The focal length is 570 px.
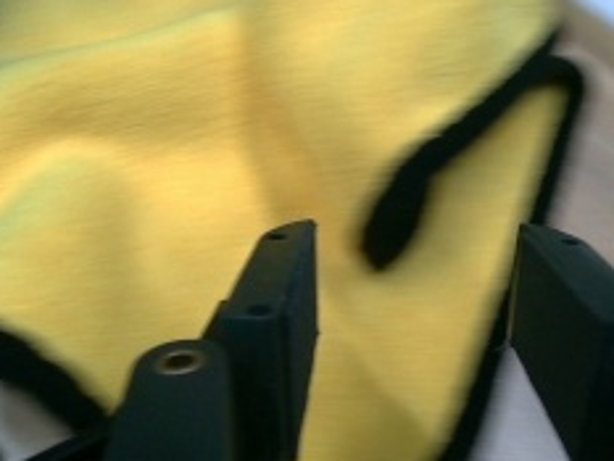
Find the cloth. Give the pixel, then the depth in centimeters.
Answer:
(156, 133), 18.0 centimeters

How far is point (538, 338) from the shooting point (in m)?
0.086

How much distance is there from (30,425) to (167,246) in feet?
0.180

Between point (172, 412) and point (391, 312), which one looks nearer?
point (172, 412)

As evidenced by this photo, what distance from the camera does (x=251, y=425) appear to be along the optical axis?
0.076 m

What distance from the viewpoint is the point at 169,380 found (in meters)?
0.067

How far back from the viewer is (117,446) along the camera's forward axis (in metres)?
0.057

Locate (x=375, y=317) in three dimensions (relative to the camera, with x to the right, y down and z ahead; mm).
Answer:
(18, 23, 150)

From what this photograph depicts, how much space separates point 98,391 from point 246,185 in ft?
0.235

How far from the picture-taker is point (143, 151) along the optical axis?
0.588ft

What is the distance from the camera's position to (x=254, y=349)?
0.245 ft

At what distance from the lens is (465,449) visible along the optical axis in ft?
0.425

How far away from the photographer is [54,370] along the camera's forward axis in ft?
0.462

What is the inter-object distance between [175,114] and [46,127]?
0.036 m

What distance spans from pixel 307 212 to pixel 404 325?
0.044m

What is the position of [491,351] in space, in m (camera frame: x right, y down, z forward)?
(0.047, 0.031, 0.142)

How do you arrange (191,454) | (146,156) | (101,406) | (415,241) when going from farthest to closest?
(146,156) → (415,241) → (101,406) → (191,454)

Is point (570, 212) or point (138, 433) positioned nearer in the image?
point (138, 433)
